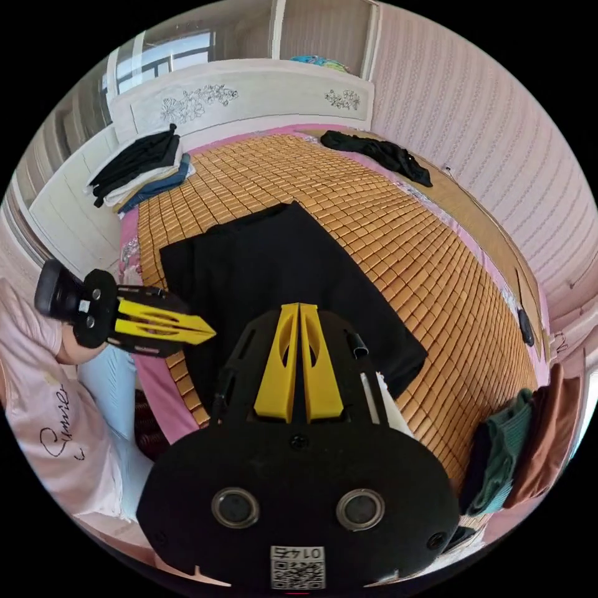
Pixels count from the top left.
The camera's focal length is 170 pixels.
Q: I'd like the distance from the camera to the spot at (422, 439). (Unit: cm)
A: Around 20.0 cm.
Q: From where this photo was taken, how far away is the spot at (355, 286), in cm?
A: Around 30.5 cm.
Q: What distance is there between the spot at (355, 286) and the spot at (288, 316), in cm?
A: Around 23.1 cm.
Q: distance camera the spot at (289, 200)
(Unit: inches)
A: Around 15.6 in.
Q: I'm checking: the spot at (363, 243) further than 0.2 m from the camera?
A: Yes.
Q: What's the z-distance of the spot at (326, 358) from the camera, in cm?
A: Around 7.7 cm.
